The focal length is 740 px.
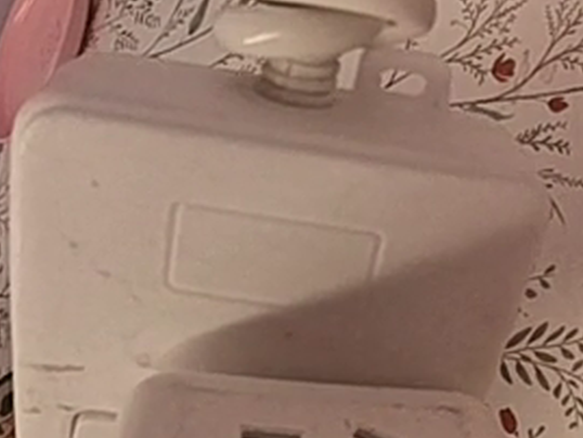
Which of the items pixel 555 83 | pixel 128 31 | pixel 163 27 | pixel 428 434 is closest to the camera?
pixel 428 434

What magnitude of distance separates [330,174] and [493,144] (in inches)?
1.02

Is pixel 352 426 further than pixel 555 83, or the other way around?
pixel 555 83

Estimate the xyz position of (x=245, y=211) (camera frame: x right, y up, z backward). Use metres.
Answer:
(-0.006, 0.001, -0.096)

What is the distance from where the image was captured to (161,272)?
0.330 feet

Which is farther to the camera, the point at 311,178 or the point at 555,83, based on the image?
the point at 555,83

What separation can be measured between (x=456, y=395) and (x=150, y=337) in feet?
0.145

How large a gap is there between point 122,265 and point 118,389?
22 millimetres

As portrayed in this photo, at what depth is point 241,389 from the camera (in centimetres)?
9.8

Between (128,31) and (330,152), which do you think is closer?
(330,152)

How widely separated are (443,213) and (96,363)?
0.182ft

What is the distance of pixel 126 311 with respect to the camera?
0.104 meters

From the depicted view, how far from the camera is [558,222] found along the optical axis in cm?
25.0

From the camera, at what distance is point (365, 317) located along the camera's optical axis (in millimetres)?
104

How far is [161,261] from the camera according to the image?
0.328ft

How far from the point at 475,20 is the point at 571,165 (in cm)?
8.2

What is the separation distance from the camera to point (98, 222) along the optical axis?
0.320 feet

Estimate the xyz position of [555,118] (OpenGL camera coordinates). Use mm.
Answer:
(97, 36, -258)

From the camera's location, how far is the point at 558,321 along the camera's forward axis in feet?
0.796

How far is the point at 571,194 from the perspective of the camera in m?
0.248

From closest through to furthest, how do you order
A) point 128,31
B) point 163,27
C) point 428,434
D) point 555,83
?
point 428,434 → point 555,83 → point 163,27 → point 128,31

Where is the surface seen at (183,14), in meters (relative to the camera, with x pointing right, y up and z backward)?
(-0.074, 0.139, -0.487)
